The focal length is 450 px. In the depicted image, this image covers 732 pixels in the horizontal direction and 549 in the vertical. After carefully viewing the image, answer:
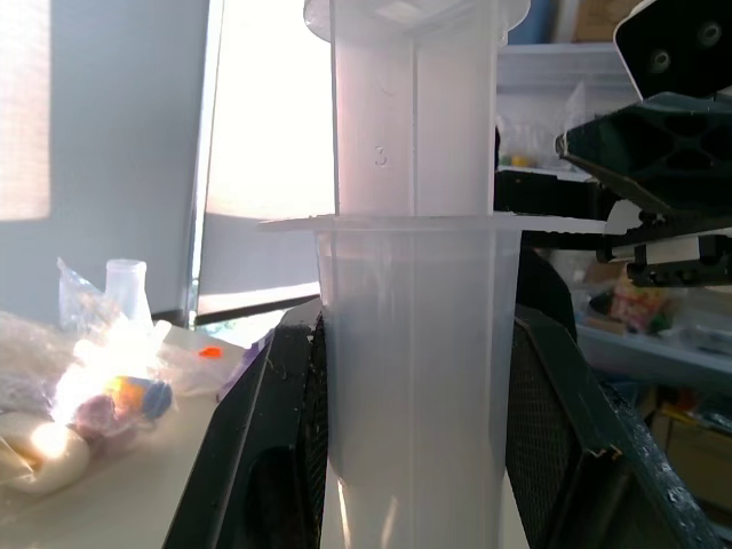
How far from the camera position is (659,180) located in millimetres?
89

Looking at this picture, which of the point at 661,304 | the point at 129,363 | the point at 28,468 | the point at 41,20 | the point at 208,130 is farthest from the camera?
the point at 661,304

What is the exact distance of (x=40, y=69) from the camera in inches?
29.08

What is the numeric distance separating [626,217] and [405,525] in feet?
0.46

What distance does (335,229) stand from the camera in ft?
0.25

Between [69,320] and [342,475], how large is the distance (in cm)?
55.2

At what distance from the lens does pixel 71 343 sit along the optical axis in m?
0.44

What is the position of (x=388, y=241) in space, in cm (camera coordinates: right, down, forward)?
(0.4, -0.6, 7.4)

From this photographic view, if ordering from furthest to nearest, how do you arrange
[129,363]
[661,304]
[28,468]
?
[661,304], [129,363], [28,468]

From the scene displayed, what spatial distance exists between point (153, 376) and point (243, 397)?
0.45 metres

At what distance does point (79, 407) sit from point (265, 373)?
15.68 inches

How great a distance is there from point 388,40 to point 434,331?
0.164 ft

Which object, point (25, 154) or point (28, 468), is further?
point (25, 154)

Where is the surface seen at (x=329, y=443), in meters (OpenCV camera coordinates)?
(-0.007, 0.032, 0.087)

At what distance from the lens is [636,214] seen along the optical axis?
6.39 inches

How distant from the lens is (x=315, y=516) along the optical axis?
0.216 ft

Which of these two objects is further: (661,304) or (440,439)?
(661,304)

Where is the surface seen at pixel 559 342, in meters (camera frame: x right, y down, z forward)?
(0.032, 0.010, 0.073)

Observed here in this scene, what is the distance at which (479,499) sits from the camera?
0.279 feet

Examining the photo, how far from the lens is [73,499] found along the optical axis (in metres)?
0.36

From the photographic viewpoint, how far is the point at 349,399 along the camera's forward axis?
0.274 ft

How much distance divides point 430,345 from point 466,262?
1.5 cm

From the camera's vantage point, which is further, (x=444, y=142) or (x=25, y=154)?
(x=25, y=154)
